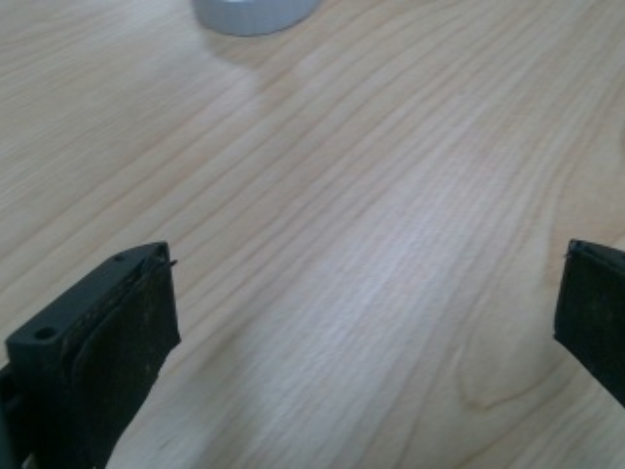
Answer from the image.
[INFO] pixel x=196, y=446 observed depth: 4.2 inches
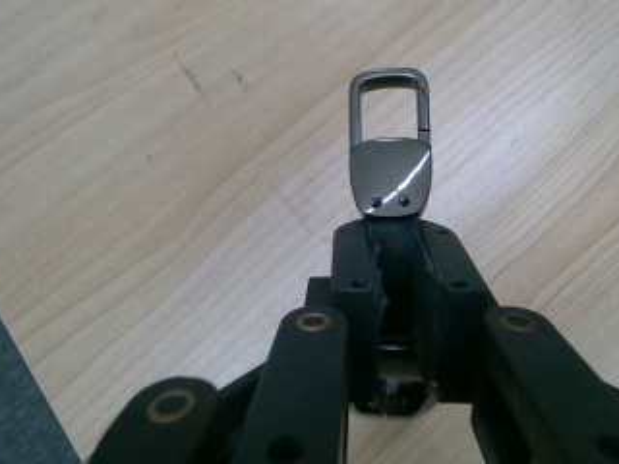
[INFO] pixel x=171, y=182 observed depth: 8.7 inches
